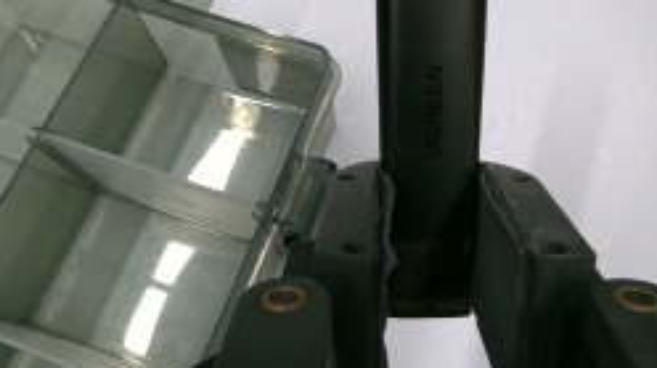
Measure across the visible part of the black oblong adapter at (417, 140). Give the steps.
Real span ~ 1.6 cm
Opposite edges: (380, 140), (478, 140)
Span in pixels = 478 - 380 = 98 px
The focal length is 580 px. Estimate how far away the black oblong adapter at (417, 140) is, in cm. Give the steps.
Depth = focal length * real span / span in pixels = 580 * 1.6 / 98 = 9.5 cm
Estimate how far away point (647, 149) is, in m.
0.193
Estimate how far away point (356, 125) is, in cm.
19.3
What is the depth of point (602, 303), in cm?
7.1
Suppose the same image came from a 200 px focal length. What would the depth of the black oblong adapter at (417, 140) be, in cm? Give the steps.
Depth = focal length * real span / span in pixels = 200 * 1.6 / 98 = 3.3 cm
